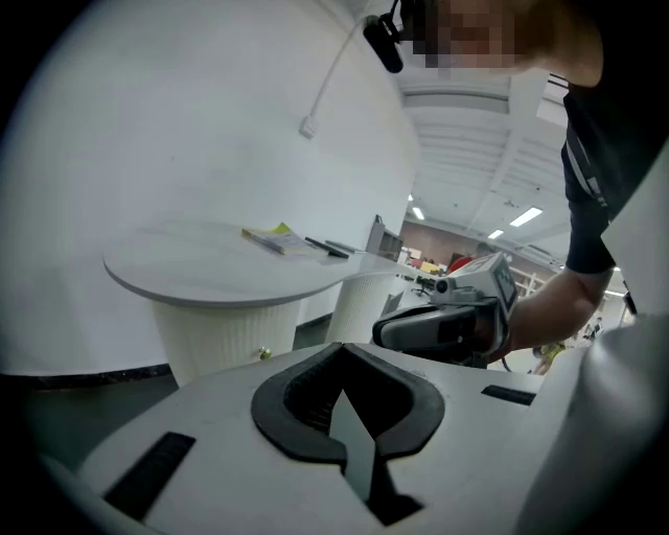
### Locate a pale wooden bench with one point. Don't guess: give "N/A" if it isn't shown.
N/A

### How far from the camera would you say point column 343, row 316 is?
~87.8 centimeters

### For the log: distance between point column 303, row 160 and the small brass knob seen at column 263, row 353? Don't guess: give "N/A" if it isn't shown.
~87.6 centimeters

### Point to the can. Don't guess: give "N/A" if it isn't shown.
N/A

